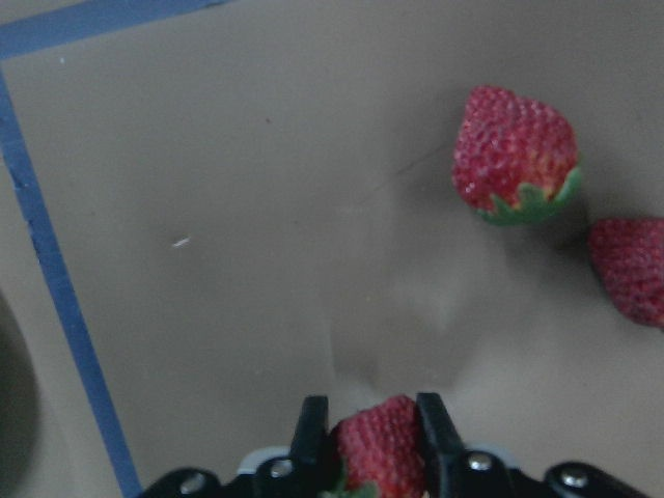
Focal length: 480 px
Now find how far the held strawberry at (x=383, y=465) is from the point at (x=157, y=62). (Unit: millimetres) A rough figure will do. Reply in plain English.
Estimated: 135 mm.
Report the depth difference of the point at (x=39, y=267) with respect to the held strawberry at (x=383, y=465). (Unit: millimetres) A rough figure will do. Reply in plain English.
Estimated 41 mm.
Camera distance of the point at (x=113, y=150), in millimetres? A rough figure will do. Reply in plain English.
The camera is 157 mm from the point at (x=113, y=150).
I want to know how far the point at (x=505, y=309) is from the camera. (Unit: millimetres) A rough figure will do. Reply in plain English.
Roughly 155 mm.
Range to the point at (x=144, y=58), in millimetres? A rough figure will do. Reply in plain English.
I'd say 147 mm.
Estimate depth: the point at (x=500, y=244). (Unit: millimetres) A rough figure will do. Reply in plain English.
149 mm or so.
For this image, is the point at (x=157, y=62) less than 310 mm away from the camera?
yes
